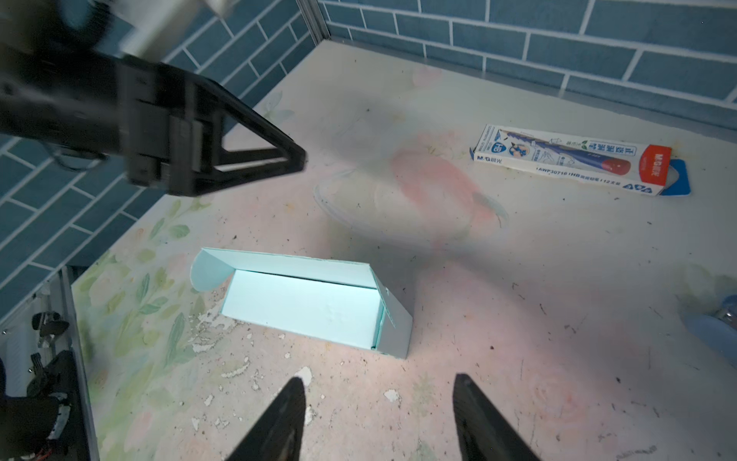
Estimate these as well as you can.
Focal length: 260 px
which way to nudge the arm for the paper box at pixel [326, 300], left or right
left
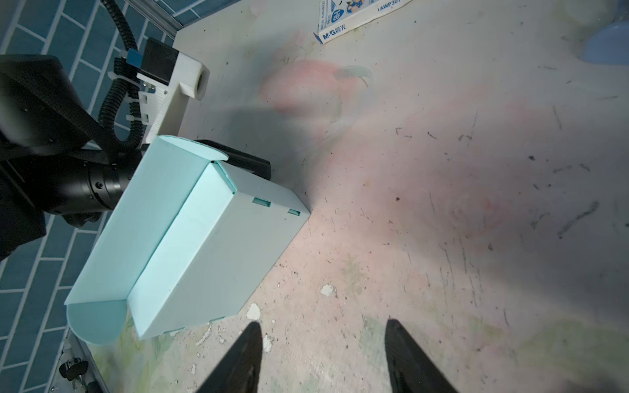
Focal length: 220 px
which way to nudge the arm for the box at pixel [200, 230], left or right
left
